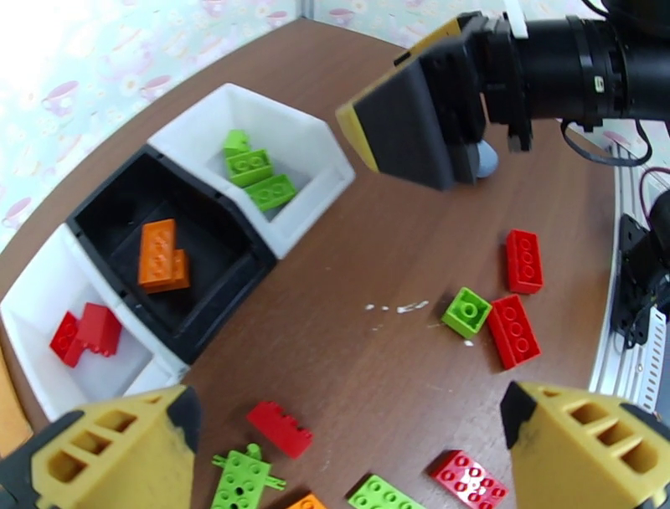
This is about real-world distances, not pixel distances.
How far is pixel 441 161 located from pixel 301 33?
611 millimetres

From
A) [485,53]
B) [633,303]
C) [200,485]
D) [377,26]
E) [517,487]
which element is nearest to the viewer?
[517,487]

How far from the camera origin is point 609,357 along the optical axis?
28.5 cm

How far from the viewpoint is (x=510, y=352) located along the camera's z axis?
0.268m

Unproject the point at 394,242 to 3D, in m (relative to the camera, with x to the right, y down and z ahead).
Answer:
(0.051, -0.001, 0.351)

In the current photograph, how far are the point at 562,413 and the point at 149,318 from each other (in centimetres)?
25.3

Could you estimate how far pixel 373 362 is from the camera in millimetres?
286

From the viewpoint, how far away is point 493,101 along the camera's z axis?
0.437ft

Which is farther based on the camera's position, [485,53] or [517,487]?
[485,53]

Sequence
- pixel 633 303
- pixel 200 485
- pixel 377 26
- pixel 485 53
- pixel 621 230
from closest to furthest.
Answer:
pixel 485 53 → pixel 200 485 → pixel 633 303 → pixel 621 230 → pixel 377 26

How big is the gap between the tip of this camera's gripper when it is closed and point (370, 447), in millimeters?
194

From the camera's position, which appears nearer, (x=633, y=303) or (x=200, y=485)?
(x=200, y=485)

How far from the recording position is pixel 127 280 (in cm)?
30.6

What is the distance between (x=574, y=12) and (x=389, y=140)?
58.5 centimetres

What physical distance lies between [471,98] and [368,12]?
663 mm

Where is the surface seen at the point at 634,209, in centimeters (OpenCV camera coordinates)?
(47.3, -5.4, 41.0)

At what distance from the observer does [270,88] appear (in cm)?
48.7

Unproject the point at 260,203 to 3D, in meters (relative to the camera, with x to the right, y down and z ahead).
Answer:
(-0.085, -0.040, 0.354)

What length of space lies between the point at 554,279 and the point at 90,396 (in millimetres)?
497

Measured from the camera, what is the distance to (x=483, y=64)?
12.6 cm

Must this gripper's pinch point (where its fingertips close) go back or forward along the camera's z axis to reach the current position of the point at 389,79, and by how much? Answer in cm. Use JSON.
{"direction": "forward", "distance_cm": 3.6}

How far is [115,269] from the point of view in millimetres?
311

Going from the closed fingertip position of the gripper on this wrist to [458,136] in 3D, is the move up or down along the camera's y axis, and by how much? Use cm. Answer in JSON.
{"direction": "up", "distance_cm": 9.2}

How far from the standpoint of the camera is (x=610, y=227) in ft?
1.257

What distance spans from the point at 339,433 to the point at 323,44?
61.6 cm

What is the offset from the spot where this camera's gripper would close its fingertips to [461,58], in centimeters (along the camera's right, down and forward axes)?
(4.1, -11.6, 2.0)
